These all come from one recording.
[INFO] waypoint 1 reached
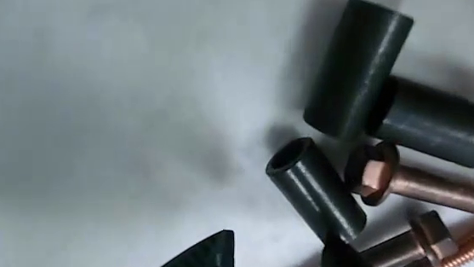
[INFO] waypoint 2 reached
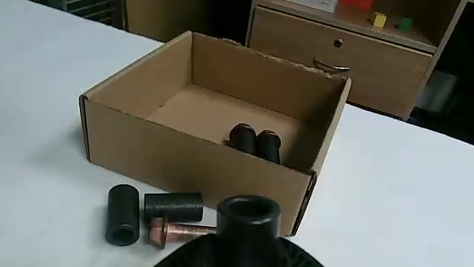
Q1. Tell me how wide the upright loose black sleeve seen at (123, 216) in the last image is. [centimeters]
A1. 1.8

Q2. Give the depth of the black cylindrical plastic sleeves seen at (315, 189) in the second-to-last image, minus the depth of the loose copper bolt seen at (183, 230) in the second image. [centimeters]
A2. -10.7

